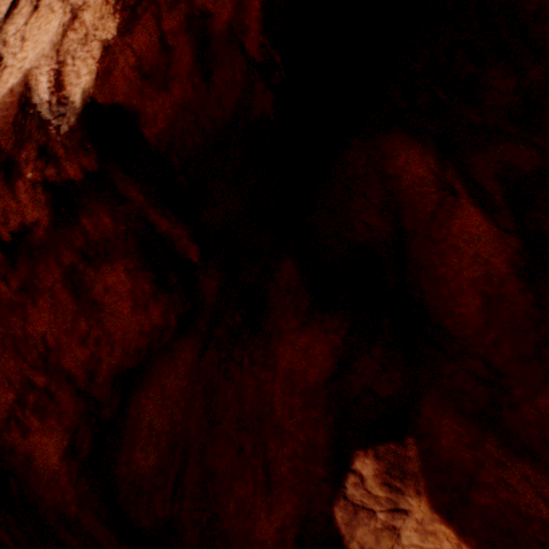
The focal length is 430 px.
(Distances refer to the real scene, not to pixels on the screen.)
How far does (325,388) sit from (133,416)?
4.75 feet

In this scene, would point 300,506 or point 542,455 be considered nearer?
point 542,455

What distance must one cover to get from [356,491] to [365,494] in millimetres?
54

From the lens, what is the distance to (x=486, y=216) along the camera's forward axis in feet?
9.73

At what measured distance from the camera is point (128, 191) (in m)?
2.97

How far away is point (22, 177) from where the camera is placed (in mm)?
2786

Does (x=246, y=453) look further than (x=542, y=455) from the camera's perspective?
Yes

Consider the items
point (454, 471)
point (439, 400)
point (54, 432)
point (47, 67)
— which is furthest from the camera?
point (54, 432)

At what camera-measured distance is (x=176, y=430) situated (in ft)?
10.6

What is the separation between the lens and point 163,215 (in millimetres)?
3139

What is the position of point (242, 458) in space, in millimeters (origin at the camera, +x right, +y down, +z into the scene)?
(-219, 1172, 2983)

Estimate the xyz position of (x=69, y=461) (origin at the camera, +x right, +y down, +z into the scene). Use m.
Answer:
(-1.45, 1.29, 3.16)

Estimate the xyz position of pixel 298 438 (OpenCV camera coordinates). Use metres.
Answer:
(0.14, 0.95, 2.73)

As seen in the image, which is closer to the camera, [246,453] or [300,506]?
[300,506]

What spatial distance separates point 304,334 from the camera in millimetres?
3094

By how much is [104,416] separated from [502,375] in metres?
2.66

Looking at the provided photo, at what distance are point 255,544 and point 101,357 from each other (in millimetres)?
1566

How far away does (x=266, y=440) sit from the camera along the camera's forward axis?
9.45 feet

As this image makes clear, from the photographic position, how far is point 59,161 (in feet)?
9.13

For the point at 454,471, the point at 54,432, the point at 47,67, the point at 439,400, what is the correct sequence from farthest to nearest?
the point at 54,432, the point at 47,67, the point at 439,400, the point at 454,471

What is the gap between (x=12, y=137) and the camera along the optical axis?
2.89m

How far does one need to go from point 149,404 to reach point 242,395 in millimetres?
733

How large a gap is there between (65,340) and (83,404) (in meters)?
0.50
